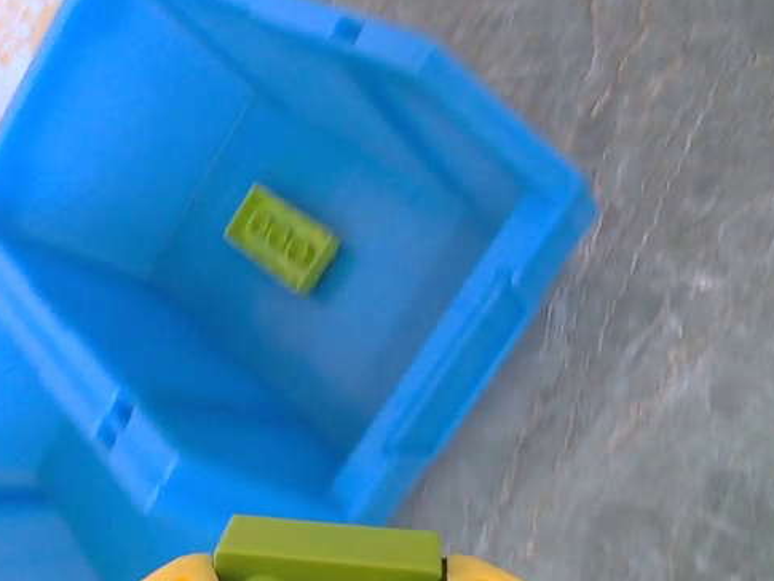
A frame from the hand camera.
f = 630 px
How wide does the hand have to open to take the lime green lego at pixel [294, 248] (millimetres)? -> 33 millimetres wide.
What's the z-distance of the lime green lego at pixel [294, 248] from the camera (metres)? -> 0.312 metres or so.
